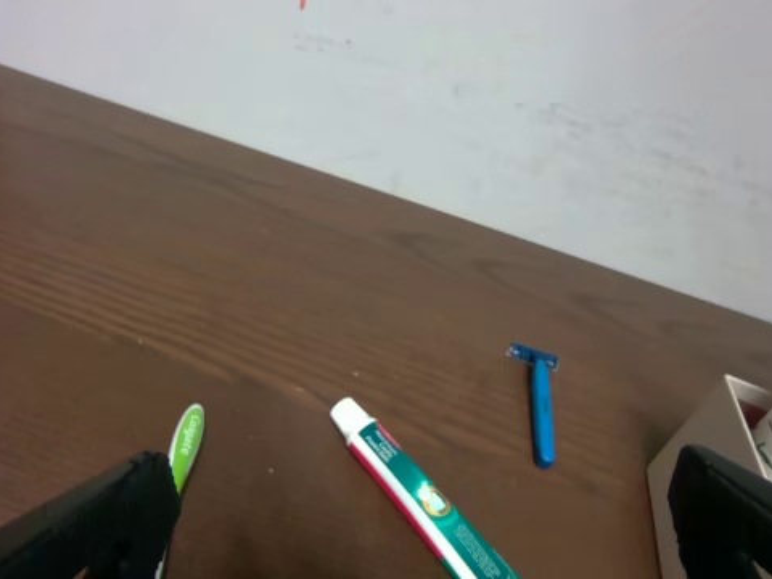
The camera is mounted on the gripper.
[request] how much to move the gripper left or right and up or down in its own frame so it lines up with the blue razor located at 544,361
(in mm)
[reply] Go 102 mm right and 153 mm down.
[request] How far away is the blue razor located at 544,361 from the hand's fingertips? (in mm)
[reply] Close to 325 mm.
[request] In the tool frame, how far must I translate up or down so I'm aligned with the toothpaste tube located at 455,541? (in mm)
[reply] Go 149 mm down.
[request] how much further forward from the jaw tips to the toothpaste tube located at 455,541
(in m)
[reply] 0.104 m more.
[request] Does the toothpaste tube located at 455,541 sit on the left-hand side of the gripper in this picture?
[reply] No.
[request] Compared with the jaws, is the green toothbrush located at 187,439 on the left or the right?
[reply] It's left for the green toothbrush located at 187,439.
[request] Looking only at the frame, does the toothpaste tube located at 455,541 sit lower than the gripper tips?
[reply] Yes.
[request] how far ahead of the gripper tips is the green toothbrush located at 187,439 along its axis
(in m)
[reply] Around 0.131 m forward.
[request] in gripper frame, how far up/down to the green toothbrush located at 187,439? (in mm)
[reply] Go 110 mm down.
